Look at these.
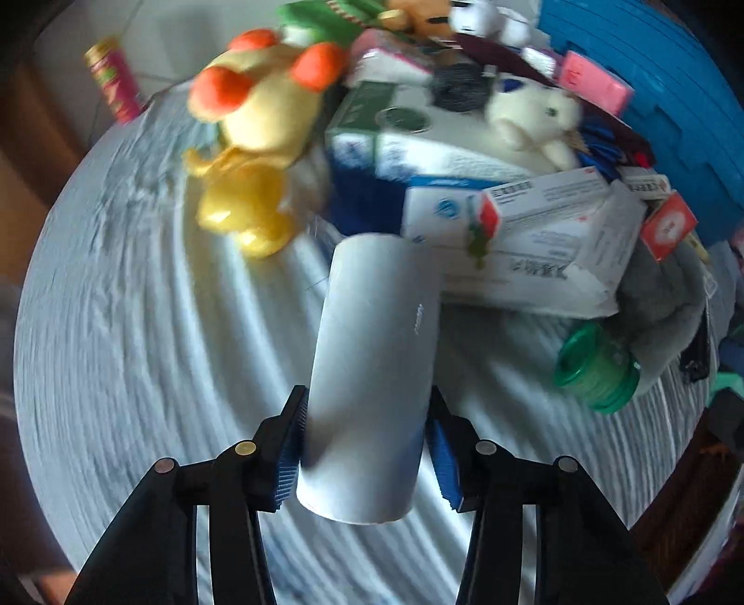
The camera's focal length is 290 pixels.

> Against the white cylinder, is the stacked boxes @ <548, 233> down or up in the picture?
up
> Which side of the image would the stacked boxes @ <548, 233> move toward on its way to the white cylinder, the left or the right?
left
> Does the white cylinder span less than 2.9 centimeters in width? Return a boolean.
false
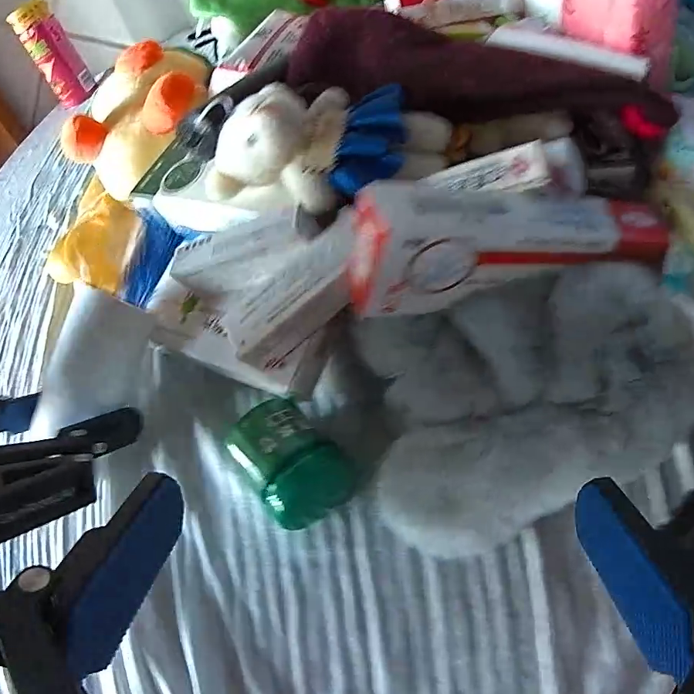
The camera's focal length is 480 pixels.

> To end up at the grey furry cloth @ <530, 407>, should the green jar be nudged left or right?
right
